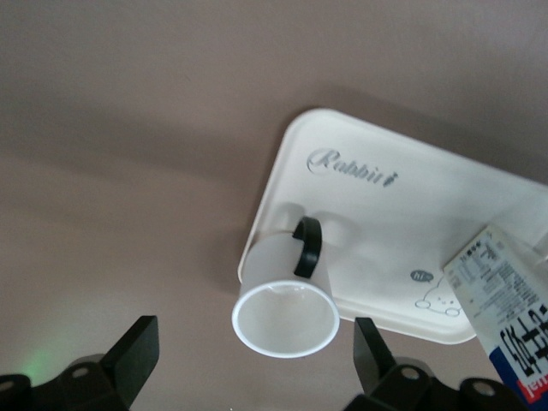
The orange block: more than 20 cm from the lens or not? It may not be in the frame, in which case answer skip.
skip
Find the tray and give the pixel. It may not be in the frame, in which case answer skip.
(385, 214)
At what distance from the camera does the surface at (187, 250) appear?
36.7 cm
